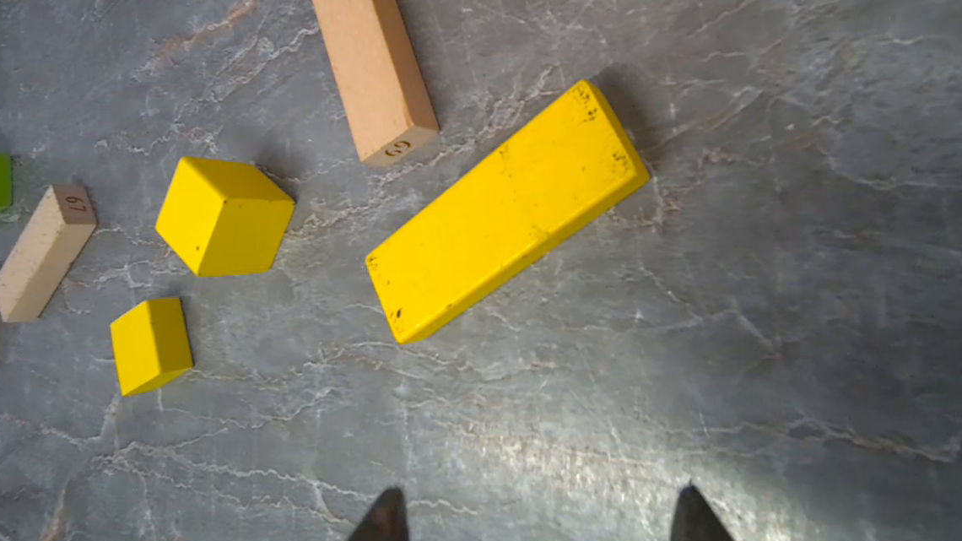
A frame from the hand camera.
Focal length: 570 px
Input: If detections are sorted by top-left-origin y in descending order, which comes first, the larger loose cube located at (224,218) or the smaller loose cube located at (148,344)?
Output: the smaller loose cube
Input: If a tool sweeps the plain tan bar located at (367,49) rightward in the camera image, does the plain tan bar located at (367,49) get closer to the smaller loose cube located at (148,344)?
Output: no
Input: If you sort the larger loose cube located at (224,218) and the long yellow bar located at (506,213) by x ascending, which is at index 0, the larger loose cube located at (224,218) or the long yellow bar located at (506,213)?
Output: the larger loose cube
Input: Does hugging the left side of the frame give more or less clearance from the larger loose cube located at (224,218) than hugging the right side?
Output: less
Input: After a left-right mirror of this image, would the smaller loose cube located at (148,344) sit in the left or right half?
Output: right
